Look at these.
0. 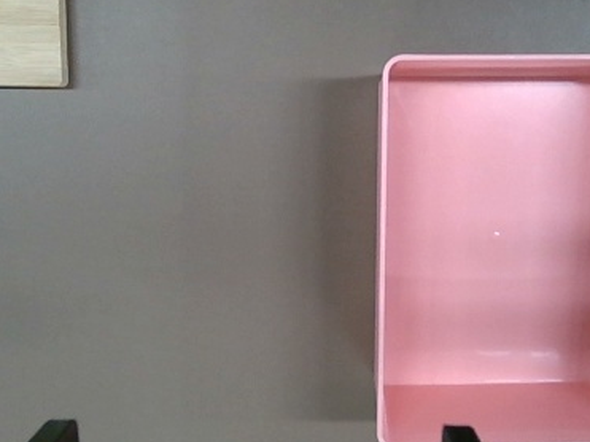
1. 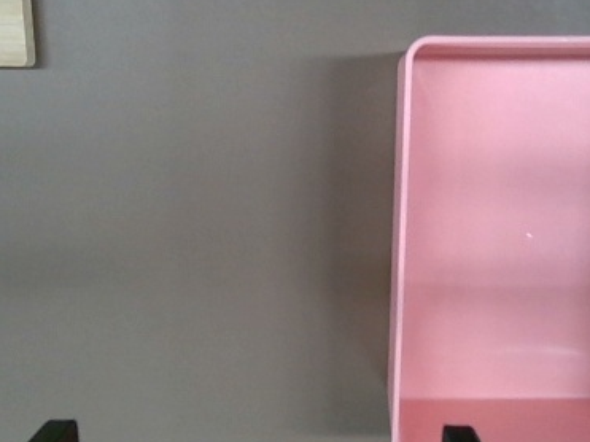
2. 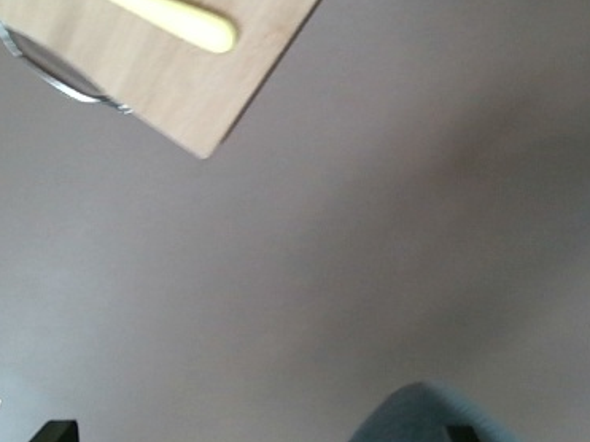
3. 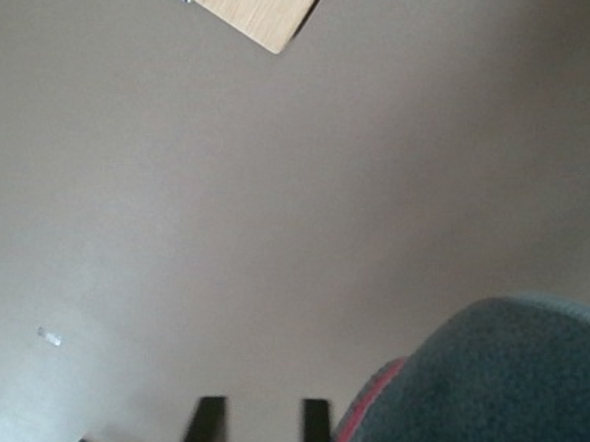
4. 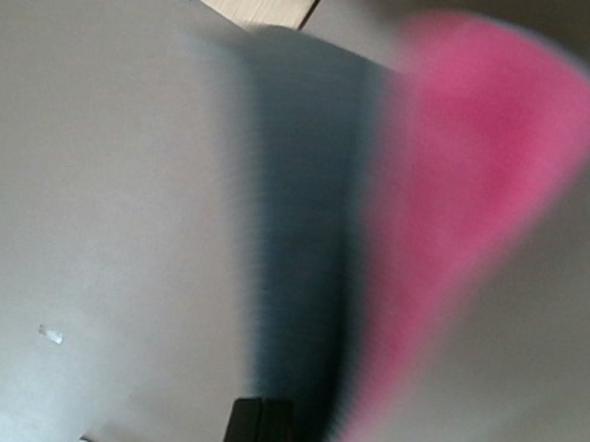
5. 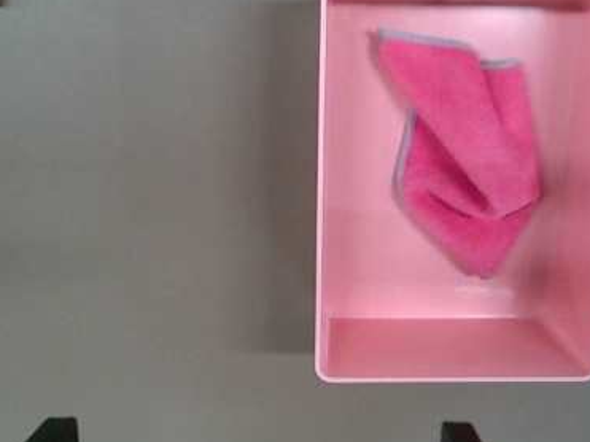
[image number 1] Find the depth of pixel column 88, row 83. Approximately 48.1 cm.
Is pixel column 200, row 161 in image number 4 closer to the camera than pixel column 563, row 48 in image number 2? No.
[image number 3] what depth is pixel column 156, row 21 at Approximately 39.2 cm.
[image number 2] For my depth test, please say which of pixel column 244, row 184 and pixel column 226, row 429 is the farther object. Pixel column 226, row 429.
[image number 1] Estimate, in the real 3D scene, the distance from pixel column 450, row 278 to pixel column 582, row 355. Approximately 14.0 cm.
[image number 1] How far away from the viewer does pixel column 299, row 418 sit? Approximately 55.8 cm.
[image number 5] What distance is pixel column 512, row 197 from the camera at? Approximately 53.3 cm.
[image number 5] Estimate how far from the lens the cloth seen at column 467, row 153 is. Approximately 52.3 cm.
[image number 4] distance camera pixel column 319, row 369 Approximately 16.6 cm.
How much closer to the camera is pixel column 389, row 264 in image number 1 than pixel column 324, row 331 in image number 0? 8.4 cm.
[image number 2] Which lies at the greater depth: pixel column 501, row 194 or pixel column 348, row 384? Pixel column 348, row 384.
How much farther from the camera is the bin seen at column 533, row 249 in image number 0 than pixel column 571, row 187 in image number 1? 8.7 cm.
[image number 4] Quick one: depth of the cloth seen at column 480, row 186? Approximately 29.3 cm.
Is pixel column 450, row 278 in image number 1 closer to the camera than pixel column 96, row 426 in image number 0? Yes.
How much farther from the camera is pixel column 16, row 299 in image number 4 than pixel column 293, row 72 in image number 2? 29.8 cm.
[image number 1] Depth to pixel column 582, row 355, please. Approximately 53.4 cm.
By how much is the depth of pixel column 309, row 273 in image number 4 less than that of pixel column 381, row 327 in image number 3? 34.4 cm.
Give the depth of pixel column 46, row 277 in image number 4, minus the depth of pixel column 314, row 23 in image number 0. 8.8 cm.
